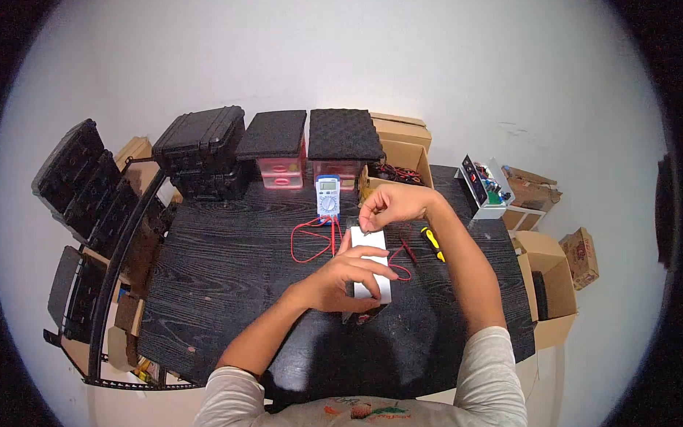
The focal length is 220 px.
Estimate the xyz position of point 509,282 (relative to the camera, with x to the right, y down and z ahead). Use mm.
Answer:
(561, 228, 563)

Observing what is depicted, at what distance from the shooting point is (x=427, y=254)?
0.615 m

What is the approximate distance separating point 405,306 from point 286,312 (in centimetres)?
32.4

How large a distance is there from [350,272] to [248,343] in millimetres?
232

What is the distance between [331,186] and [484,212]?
20.99 inches

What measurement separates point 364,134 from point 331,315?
49.6 centimetres

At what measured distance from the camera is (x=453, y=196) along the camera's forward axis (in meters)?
0.748

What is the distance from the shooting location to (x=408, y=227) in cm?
64.8

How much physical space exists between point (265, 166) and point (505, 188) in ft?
2.755

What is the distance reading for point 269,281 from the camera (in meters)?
0.535

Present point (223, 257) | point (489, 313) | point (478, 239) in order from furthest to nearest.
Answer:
1. point (478, 239)
2. point (223, 257)
3. point (489, 313)

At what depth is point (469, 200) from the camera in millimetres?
730

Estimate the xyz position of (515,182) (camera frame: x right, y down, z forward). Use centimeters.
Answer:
(130.4, -22.5, 129.2)

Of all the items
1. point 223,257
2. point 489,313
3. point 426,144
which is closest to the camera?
point 489,313

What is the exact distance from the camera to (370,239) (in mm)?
392

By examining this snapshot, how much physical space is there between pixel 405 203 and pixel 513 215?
170.3cm

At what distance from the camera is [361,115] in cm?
68.4

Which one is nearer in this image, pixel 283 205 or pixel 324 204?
pixel 324 204

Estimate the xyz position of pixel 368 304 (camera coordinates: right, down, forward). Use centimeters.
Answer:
(4.2, 13.9, 32.2)

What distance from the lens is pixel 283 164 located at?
654 millimetres

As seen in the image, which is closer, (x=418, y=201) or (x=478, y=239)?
(x=418, y=201)

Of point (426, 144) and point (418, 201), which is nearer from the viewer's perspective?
point (418, 201)

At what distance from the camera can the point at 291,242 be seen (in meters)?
0.602
